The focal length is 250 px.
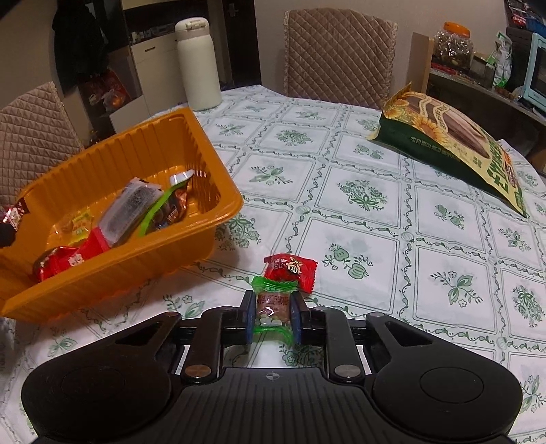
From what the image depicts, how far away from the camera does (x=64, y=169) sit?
235 mm

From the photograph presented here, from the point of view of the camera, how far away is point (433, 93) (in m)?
0.845

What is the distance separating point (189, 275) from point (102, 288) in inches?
2.96

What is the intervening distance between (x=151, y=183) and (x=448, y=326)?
0.315 meters

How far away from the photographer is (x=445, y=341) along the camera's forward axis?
0.061m

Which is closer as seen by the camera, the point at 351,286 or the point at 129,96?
the point at 351,286

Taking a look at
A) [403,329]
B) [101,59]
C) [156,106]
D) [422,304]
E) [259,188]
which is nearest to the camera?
[403,329]

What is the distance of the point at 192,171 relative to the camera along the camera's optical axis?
239 mm

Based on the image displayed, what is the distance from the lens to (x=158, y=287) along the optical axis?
19.2cm

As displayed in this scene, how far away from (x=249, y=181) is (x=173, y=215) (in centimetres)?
9.3

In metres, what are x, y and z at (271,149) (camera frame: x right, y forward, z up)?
(-0.001, 0.312, 0.111)

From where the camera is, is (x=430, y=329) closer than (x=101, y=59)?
Yes

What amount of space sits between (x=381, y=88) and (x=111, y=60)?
2.109 metres

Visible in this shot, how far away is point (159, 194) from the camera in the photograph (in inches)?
9.86

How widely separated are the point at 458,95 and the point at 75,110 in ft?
8.639

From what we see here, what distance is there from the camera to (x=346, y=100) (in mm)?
880

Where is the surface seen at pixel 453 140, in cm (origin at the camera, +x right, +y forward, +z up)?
(23.6, 25.4, 12.4)

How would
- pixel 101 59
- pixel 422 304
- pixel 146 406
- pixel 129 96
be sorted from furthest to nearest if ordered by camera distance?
pixel 129 96 > pixel 101 59 > pixel 422 304 > pixel 146 406

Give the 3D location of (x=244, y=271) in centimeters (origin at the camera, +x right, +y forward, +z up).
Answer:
(-2.2, 19.8, -2.8)

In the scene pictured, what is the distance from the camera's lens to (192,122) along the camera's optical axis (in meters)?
0.241

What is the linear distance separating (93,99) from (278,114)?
2.222 m

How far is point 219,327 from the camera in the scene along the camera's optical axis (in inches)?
3.18

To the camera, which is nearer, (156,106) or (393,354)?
(393,354)
